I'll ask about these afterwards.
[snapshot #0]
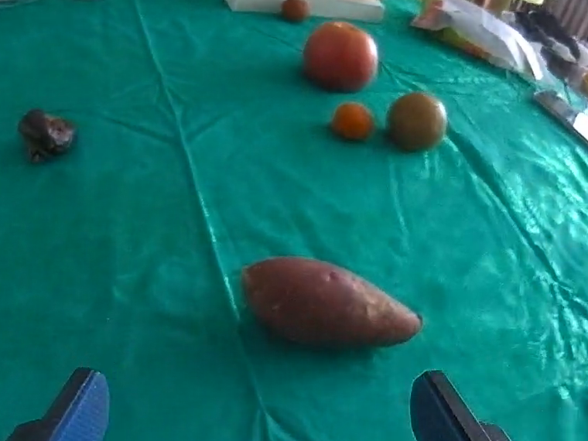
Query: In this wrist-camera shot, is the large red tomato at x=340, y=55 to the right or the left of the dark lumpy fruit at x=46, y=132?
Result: Right.
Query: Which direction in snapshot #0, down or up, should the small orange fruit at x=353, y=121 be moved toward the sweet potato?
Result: Down.
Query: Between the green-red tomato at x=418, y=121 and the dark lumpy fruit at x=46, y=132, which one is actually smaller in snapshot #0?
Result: The dark lumpy fruit.
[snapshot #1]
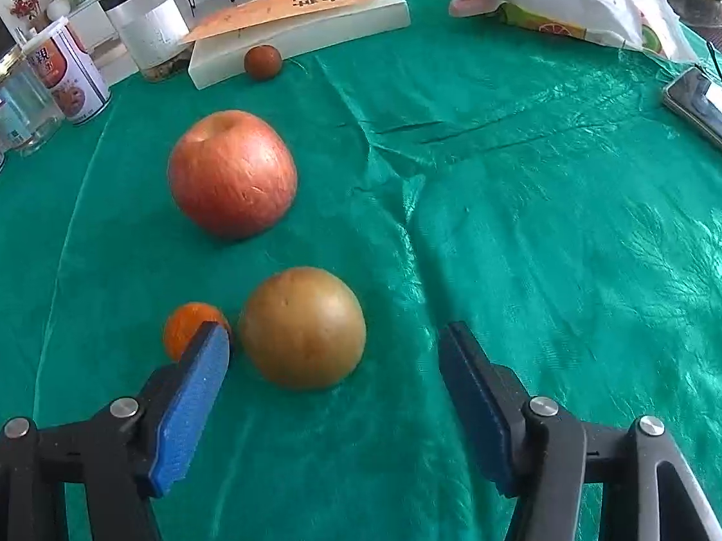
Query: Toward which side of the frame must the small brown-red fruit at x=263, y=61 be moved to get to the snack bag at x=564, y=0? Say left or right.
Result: Right.
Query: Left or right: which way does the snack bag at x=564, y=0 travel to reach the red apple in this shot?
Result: Left.
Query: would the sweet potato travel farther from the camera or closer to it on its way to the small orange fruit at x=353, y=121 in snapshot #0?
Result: Farther.
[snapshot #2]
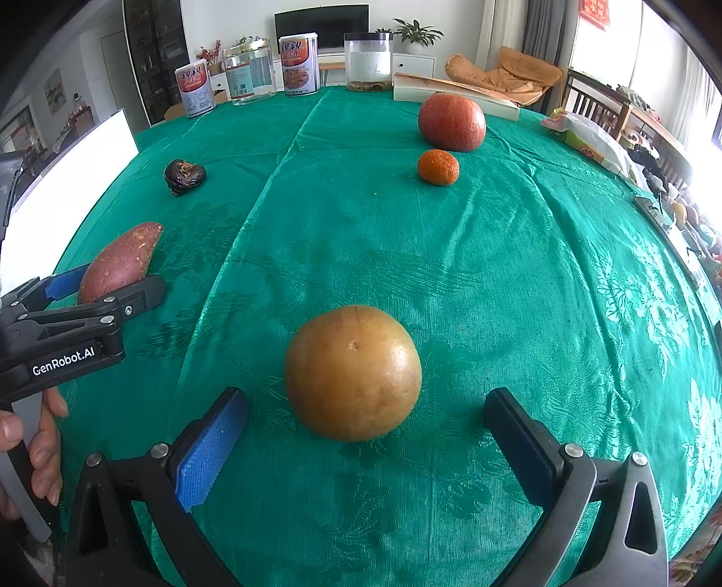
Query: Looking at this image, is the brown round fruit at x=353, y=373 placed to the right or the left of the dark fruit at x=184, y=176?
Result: Right.
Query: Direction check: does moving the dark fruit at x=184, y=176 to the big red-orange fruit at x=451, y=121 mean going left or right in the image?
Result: Right.
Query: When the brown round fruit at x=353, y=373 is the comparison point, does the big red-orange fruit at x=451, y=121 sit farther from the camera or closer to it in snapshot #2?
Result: Farther.
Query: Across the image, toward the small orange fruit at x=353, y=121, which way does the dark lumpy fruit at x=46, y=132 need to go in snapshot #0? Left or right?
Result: Right.
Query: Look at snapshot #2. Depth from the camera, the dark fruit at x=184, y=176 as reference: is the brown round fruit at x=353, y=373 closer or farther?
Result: Closer.
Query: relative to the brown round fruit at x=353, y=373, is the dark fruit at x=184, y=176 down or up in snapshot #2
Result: Up.
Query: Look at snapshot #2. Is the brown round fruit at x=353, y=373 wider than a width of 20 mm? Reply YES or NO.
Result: YES.
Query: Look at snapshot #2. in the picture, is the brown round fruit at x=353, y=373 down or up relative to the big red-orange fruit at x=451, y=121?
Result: Down.
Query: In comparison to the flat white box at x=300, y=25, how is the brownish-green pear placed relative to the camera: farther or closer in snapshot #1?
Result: Closer.
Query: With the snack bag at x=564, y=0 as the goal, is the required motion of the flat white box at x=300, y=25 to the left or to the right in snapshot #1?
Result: Right.
